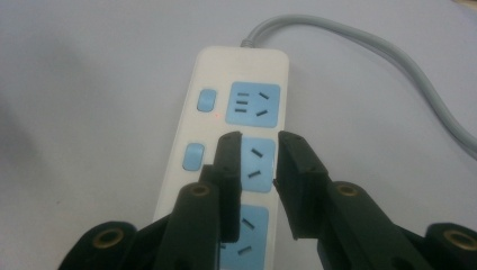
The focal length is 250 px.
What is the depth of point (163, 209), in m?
0.142
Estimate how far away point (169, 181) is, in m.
0.149
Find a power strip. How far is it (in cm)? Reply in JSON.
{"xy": [235, 98], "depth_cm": 16.8}
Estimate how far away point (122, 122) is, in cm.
20.1
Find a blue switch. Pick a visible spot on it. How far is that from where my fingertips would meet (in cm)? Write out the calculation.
Where the fingertips would meet: at (257, 153), depth ≈ 11.2 cm
Blue switch: at (194, 150), depth ≈ 15.6 cm
Ahead = object depth - fingertip depth = 15.6 - 11.2 = 4.4 cm
Right of the fingertips ≈ -3.7 cm
Down from the fingertips ≈ 0.1 cm
Distance = √(ahead² + right² + down²) = √(4.4² + (-3.7)² + 0.1²) = 5.7 cm
